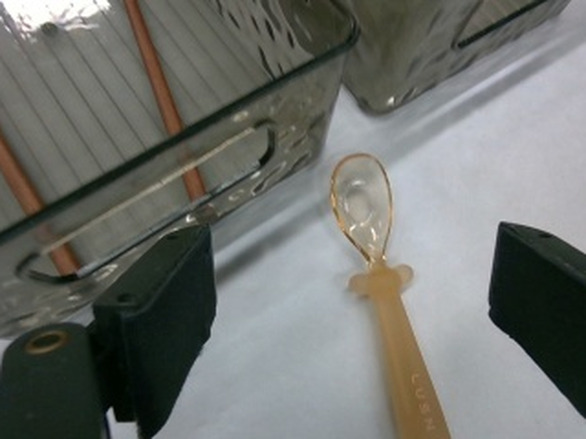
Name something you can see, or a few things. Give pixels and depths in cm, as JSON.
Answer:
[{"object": "spoon", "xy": [389, 302], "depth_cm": 16.3}]

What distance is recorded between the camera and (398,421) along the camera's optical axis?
0.487ft

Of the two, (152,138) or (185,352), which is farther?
(152,138)

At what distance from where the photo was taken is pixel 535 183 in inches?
7.52

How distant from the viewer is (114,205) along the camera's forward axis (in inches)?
4.43

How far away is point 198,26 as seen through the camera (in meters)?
0.208

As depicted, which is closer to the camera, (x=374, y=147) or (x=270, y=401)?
(x=270, y=401)

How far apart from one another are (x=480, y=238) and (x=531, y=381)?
65mm

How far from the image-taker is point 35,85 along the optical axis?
0.635ft

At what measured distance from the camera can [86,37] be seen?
203 mm

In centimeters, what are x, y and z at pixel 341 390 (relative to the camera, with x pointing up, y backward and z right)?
(-6.9, -15.8, 2.0)

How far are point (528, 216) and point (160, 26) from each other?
8.17 inches

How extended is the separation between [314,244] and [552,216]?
0.119 m

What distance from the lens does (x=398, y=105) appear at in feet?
0.634

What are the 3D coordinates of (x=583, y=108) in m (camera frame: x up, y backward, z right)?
(0.061, -0.207, 0.160)

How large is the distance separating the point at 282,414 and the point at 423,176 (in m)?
0.123

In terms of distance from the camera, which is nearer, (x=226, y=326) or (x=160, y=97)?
(x=226, y=326)

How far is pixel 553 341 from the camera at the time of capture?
0.253 feet
